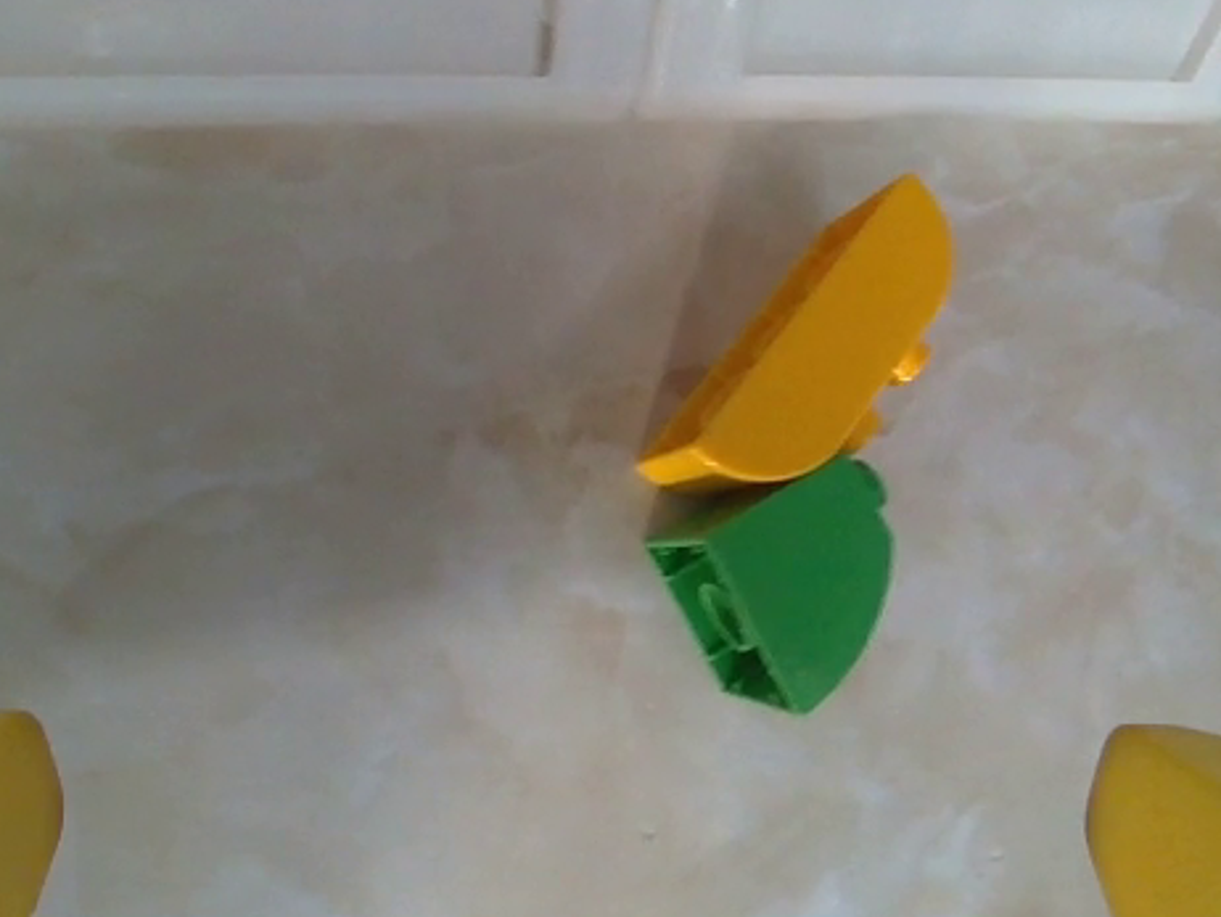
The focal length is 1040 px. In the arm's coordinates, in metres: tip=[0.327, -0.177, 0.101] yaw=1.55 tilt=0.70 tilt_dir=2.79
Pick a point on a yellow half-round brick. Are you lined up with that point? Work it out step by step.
Yellow half-round brick: at (804, 347)
Where the gripper would land if it went straight down: (435, 694)
Error right in the picture ~ 0.054 m
Error up in the picture ~ 0.056 m
Picture right, in the arm's axes = (cos(yaw), sin(yaw)) = (cos(1.55), sin(1.55)) = (0.021, 1.000)
Picture up, in the arm's axes = (-sin(yaw), cos(yaw)) = (-1.000, 0.021)
Move = error right * picture right + error up * picture up = 0.054 * (0.021, 1.000) + 0.056 * (-1.000, 0.021) = (-0.055, 0.055) m
New position = tip + move = (0.327, -0.177) + (-0.055, 0.055) = (0.272, -0.122) m
Distance to move = sqrt((-0.055)**2 + 0.055**2) = 0.078 m
Lined up (within 0.02 m)? 0.078 >= 0.02, so no
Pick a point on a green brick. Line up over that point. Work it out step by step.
Green brick: at (775, 582)
Where the gripper would land if it went straight down: (435, 694)
Error right in the picture ~ 0.048 m
Error up in the picture ~ 0.019 m
Picture right, in the arm's axes = (cos(yaw), sin(yaw)) = (cos(1.55), sin(1.55)) = (0.021, 1.000)
Picture up, in the arm's axes = (-sin(yaw), cos(yaw)) = (-1.000, 0.021)
Move = error right * picture right + error up * picture up = 0.048 * (0.021, 1.000) + 0.019 * (-1.000, 0.021) = (-0.018, 0.048) m
New position = tip + move = (0.327, -0.177) + (-0.018, 0.048) = (0.309, -0.129) m
Distance to move = sqrt((-0.018)**2 + 0.048**2) = 0.051 m
Lined up before moving (within 0.02 m)? 0.051 >= 0.02, so no
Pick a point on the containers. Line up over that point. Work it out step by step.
Containers: at (239, 3)
Where the gripper would land if it went straight down: (435, 694)
Error right in the picture ~ -0.036 m
Error up in the picture ~ 0.096 m
Picture right, in the arm's axes = (cos(yaw), sin(yaw)) = (cos(1.55), sin(1.55)) = (0.021, 1.000)
Picture up, in the arm's axes = (-sin(yaw), cos(yaw)) = (-1.000, 0.021)
Move = error right * picture right + error up * picture up = -0.036 * (0.021, 1.000) + 0.096 * (-1.000, 0.021) = (-0.097, -0.034) m
New position = tip + move = (0.327, -0.177) + (-0.097, -0.034) = (0.230, -0.211) m
Distance to move = sqrt((-0.097)**2 + (-0.034)**2) = 0.103 m
Lined up before moving (within 0.02 m)? 0.103 >= 0.02, so no
